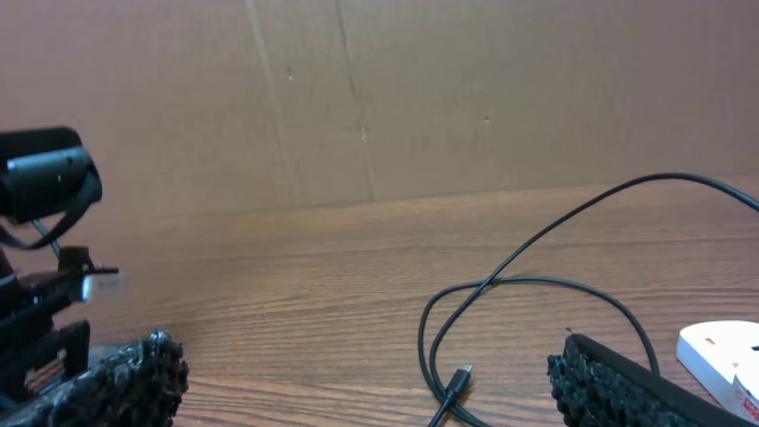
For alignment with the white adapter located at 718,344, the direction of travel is right.
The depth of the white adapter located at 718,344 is 26.5 cm.
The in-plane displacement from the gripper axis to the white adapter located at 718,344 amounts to 23.7 cm right and 12.3 cm down.
